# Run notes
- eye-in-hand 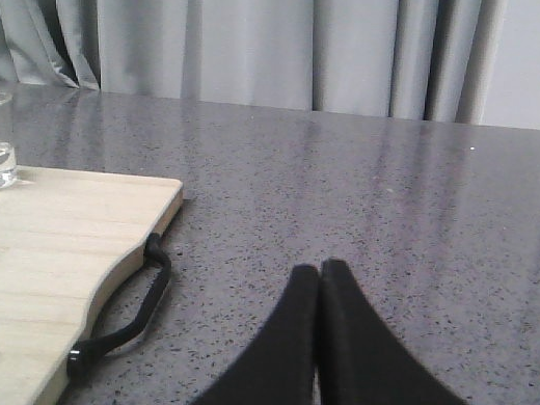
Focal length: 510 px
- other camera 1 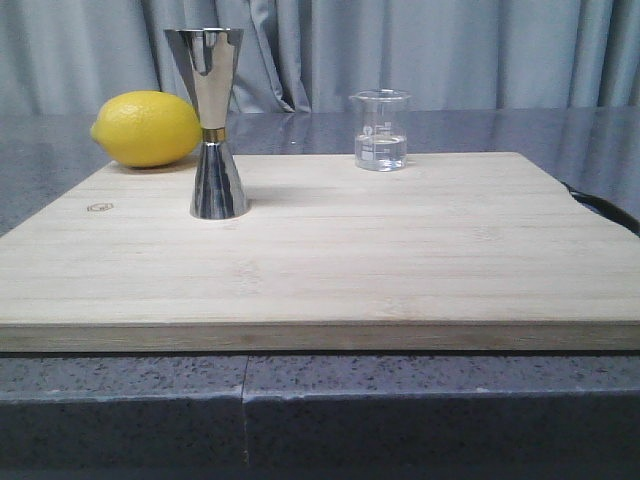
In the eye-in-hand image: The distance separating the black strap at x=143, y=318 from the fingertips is 0.17 m.
